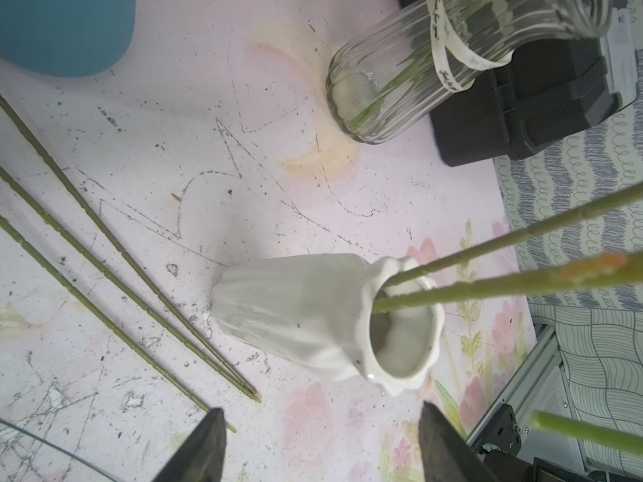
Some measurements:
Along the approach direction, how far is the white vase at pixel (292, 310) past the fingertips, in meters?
0.060
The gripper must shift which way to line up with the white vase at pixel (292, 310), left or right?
left
